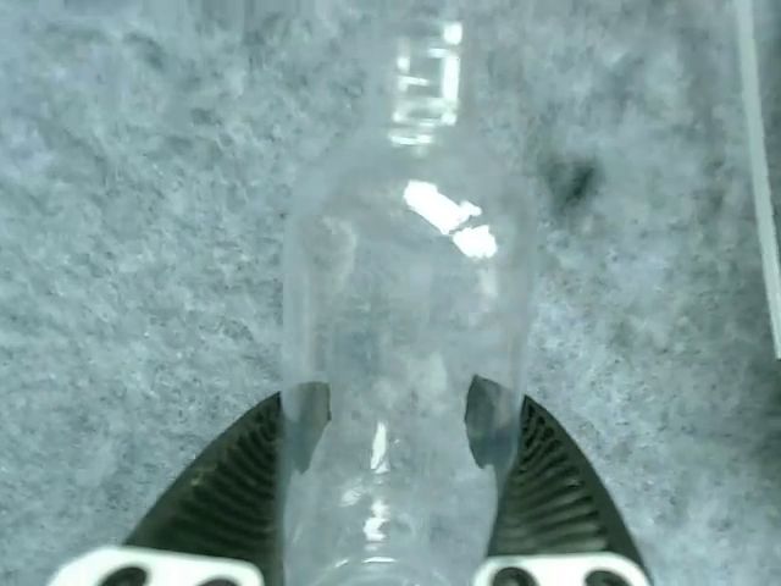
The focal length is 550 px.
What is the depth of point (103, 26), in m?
0.13
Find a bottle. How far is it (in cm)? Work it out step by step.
Pixel: (367, 267)
Endpoints: (284, 292), (528, 294)
Size in the image = sqrt((528 - 284)^2 + (294 - 292)^2) = 244 px
True size: about 6.4 cm
Depth = focal length * true size / size in the image = 550 * 6.4 / 244 = 14.4 cm
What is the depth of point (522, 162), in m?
0.14
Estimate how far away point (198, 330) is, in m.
0.14
